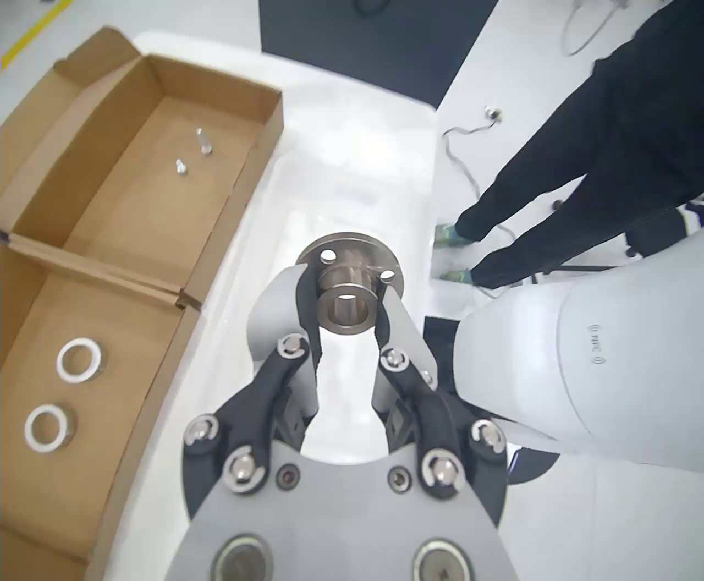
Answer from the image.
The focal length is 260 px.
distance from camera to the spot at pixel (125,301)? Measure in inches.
Roughly 12.4in from the viewpoint.
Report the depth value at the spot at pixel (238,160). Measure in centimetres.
It's roughly 39.6cm from the lens.
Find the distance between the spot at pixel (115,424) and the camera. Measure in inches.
Close to 11.0in.
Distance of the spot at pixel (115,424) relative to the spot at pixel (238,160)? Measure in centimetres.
About 38.3cm apart.
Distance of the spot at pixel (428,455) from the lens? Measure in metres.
0.060m from the camera.
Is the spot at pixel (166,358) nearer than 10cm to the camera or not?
No
